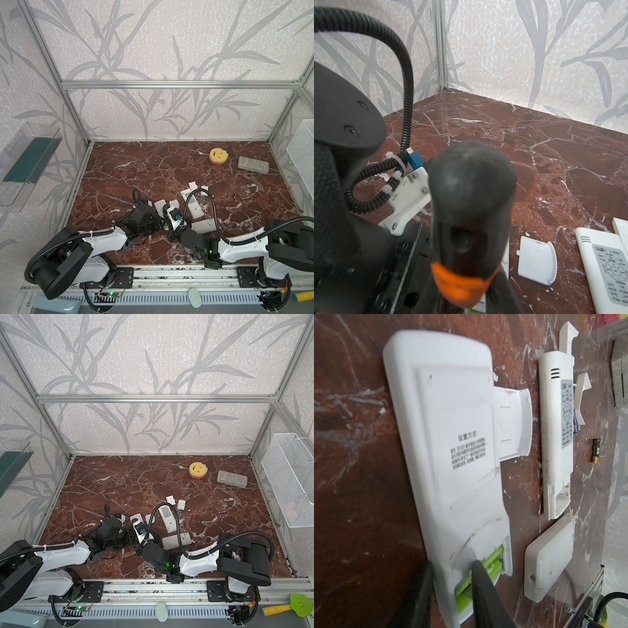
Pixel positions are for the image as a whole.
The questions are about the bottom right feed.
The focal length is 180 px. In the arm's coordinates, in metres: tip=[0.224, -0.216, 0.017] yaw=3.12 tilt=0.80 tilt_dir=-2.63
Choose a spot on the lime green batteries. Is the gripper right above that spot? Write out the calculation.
Lime green batteries: at (493, 562)
Spot straight below the gripper: (450, 572)
Error right in the picture ~ 0.030 m
Error up in the picture ~ -0.004 m
Picture right, in the arm's axes = (cos(yaw), sin(yaw)) = (cos(3.12), sin(3.12)) = (-1.000, 0.022)
Picture up, in the arm's axes = (-sin(yaw), cos(yaw)) = (-0.022, -1.000)
Move = error right * picture right + error up * picture up = 0.030 * (-1.000, 0.022) + (-0.004) * (-0.022, -1.000) = (-0.030, 0.005) m
Target = tip + move = (0.224, -0.216) + (-0.030, 0.005) = (0.194, -0.211) m
Length of the move = sqrt((-0.030)**2 + 0.005**2) = 0.030 m
Lined up (within 0.02 m)? 0.030 >= 0.02, so no
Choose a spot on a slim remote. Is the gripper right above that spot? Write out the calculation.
Slim remote: at (554, 436)
Spot straight below the gripper: (450, 572)
Error right in the picture ~ 0.127 m
Error up in the picture ~ 0.074 m
Picture right, in the arm's axes = (cos(yaw), sin(yaw)) = (cos(3.12), sin(3.12)) = (-1.000, 0.022)
Picture up, in the arm's axes = (-sin(yaw), cos(yaw)) = (-0.022, -1.000)
Move = error right * picture right + error up * picture up = 0.127 * (-1.000, 0.022) + 0.074 * (-0.022, -1.000) = (-0.129, -0.071) m
Target = tip + move = (0.224, -0.216) + (-0.129, -0.071) = (0.095, -0.287) m
Length of the move = sqrt((-0.129)**2 + (-0.071)**2) = 0.147 m
Lined up (within 0.02 m)? 0.147 >= 0.02, so no
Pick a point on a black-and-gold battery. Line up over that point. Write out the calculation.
Black-and-gold battery: at (595, 451)
Spot straight below the gripper: (450, 572)
Error right in the picture ~ 0.371 m
Error up in the picture ~ 0.064 m
Picture right, in the arm's axes = (cos(yaw), sin(yaw)) = (cos(3.12), sin(3.12)) = (-1.000, 0.022)
Picture up, in the arm's axes = (-sin(yaw), cos(yaw)) = (-0.022, -1.000)
Move = error right * picture right + error up * picture up = 0.371 * (-1.000, 0.022) + 0.064 * (-0.022, -1.000) = (-0.372, -0.056) m
Target = tip + move = (0.224, -0.216) + (-0.372, -0.056) = (-0.148, -0.272) m
Length of the move = sqrt((-0.372)**2 + (-0.056)**2) = 0.376 m
Already lined up (within 0.02 m)? 0.376 >= 0.02, so no
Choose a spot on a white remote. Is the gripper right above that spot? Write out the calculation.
White remote: at (446, 422)
Spot straight below the gripper: (450, 572)
Error right in the picture ~ -0.009 m
Error up in the picture ~ 0.072 m
Picture right, in the arm's axes = (cos(yaw), sin(yaw)) = (cos(3.12), sin(3.12)) = (-1.000, 0.022)
Picture up, in the arm's axes = (-sin(yaw), cos(yaw)) = (-0.022, -1.000)
Move = error right * picture right + error up * picture up = -0.009 * (-1.000, 0.022) + 0.072 * (-0.022, -1.000) = (0.007, -0.072) m
Target = tip + move = (0.224, -0.216) + (0.007, -0.072) = (0.231, -0.288) m
Length of the move = sqrt(0.007**2 + (-0.072)**2) = 0.072 m
Lined up (within 0.02 m)? 0.072 >= 0.02, so no
